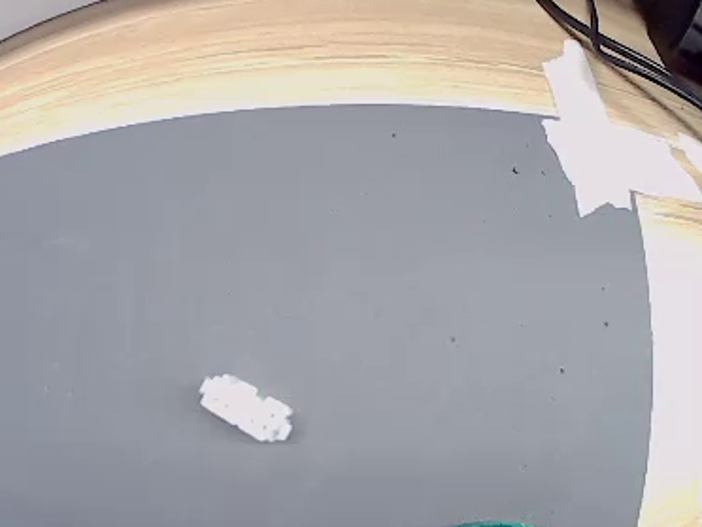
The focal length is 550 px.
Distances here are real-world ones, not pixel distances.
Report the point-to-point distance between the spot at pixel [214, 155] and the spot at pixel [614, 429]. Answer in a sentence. The distance of the spot at pixel [214, 155] from the spot at pixel [614, 429] is about 188 mm.
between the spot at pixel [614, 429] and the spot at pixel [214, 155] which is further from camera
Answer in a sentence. Of the two, the spot at pixel [614, 429] and the spot at pixel [214, 155], the farther is the spot at pixel [214, 155].
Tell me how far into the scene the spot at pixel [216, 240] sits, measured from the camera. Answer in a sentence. Relative to the camera, the spot at pixel [216, 240] sits at a depth of 190 mm.
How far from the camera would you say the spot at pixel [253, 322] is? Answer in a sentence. The spot at pixel [253, 322] is at a depth of 182 mm.
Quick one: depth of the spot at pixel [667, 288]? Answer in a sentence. Seen from the camera, the spot at pixel [667, 288] lies at a depth of 179 mm.
